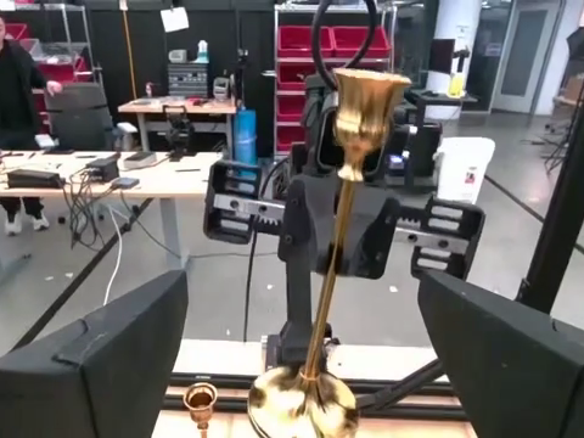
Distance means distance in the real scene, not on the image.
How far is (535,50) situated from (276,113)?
11.836 ft

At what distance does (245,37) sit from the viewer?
197.89 inches

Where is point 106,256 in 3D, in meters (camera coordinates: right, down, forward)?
(-1.419, 0.284, 2.925)

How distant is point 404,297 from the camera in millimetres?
2622

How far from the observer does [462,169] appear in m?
3.857

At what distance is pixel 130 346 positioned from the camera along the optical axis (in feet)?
0.234

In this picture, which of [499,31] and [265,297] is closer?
[265,297]

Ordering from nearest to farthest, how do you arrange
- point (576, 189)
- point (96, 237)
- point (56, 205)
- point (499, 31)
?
1. point (576, 189)
2. point (96, 237)
3. point (56, 205)
4. point (499, 31)

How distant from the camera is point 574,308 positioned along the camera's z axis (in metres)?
2.621

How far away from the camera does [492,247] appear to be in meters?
3.266

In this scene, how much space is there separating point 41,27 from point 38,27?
41 mm

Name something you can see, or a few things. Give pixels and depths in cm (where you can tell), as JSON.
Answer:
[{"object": "tall gold holder", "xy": [347, 145]}, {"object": "smaller brass cup", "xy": [198, 402], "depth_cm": 39.3}]

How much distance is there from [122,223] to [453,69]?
3.801 meters

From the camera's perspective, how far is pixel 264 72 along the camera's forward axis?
5.212m

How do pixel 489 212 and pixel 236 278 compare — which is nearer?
pixel 236 278

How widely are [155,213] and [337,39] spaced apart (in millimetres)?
3093

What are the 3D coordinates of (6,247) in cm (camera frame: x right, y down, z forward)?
(-222.4, 22.3, 292.4)

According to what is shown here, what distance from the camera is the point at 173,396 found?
735mm
